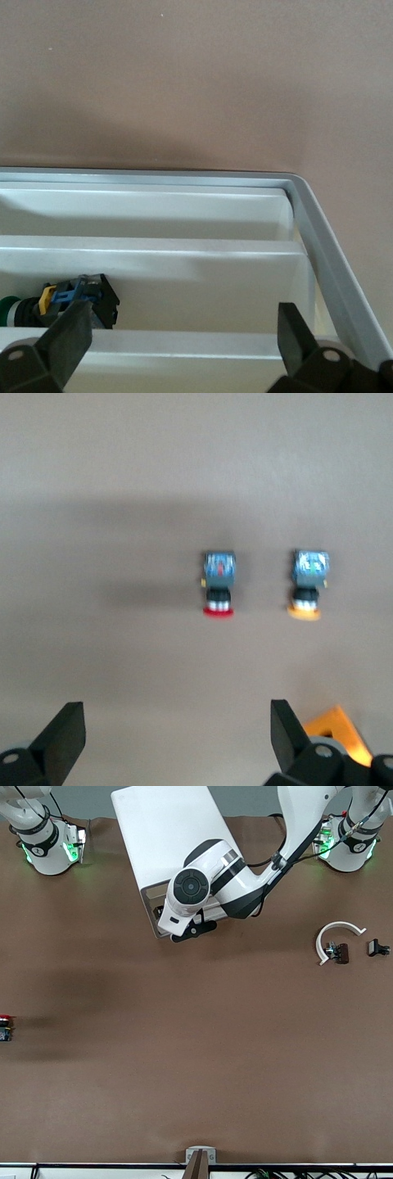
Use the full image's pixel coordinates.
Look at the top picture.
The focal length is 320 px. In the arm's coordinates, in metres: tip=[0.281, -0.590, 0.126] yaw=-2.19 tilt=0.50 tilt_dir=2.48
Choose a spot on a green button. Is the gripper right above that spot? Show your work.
Green button: at (55, 303)
Where the gripper would land: (185, 320)
Error right in the image ~ -0.088 m
Error up in the image ~ -0.026 m (as if seen from straight overhead; perspective puts the point's pixel above the landing spot)
Image right, in the arm's axes = (cos(yaw), sin(yaw)) = (cos(-2.19), sin(-2.19)) = (-0.580, -0.814)
Image up, in the arm's axes = (-sin(yaw), cos(yaw)) = (0.814, -0.580)
Move = error right * image right + error up * image up = -0.088 * (-0.580, -0.814) + (-0.026) * (0.814, -0.580) = (0.030, 0.087) m
New position = tip + move = (0.281, -0.590) + (0.030, 0.087) = (0.311, -0.503) m
Distance to move = sqrt(0.030**2 + 0.087**2) = 0.092 m
Lined up (within 0.02 m)? 0.092 >= 0.02, so no
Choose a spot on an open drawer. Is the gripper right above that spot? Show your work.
Open drawer: at (325, 254)
Where the gripper would land: (185, 320)
Error right in the image ~ 0.082 m
Error up in the image ~ 0.008 m
Image right, in the arm's axes = (cos(yaw), sin(yaw)) = (cos(-2.19), sin(-2.19)) = (-0.580, -0.814)
Image up, in the arm's axes = (-sin(yaw), cos(yaw)) = (0.814, -0.580)
Move = error right * image right + error up * image up = 0.082 * (-0.580, -0.814) + 0.008 * (0.814, -0.580) = (-0.041, -0.071) m
New position = tip + move = (0.281, -0.590) + (-0.041, -0.071) = (0.240, -0.661) m
Distance to move = sqrt((-0.041)**2 + (-0.071)**2) = 0.082 m
Lined up (within 0.02 m)? 0.082 >= 0.02, so no
